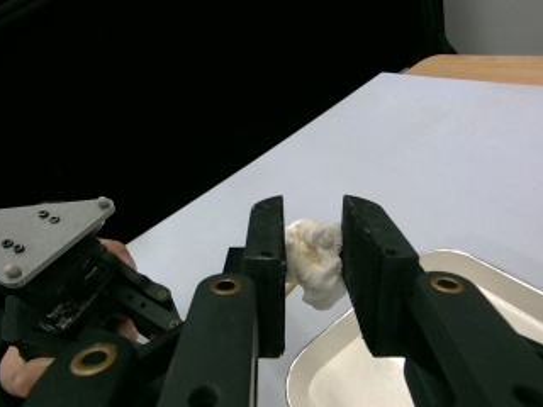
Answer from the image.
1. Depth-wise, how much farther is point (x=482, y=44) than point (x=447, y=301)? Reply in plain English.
Depth-wise, point (x=482, y=44) exceeds point (x=447, y=301) by 93.3 cm.
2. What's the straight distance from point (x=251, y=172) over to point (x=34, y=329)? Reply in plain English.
Taking depth into account, point (x=251, y=172) and point (x=34, y=329) are 34.3 cm apart.
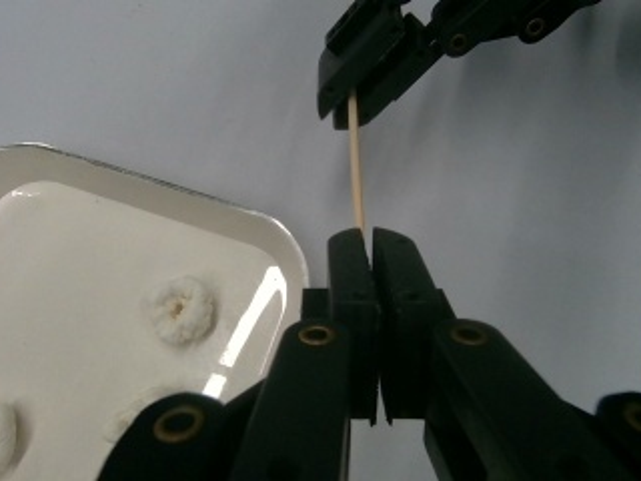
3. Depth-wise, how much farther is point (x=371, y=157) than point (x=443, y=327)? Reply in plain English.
Depth-wise, point (x=371, y=157) exceeds point (x=443, y=327) by 12.0 cm.
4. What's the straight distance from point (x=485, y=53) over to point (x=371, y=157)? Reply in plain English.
Taking depth into account, point (x=485, y=53) and point (x=371, y=157) are 8.1 cm apart.
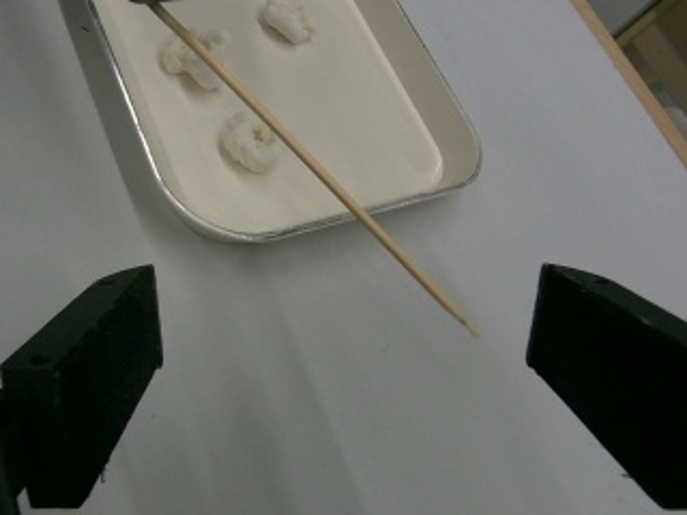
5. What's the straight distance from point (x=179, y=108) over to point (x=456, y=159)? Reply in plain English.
Taking depth into account, point (x=179, y=108) and point (x=456, y=159) are 12.5 cm apart.
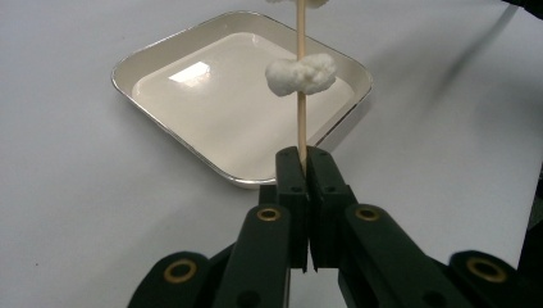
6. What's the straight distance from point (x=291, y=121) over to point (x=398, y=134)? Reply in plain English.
Taking depth into account, point (x=291, y=121) and point (x=398, y=134) are 8.1 cm apart.
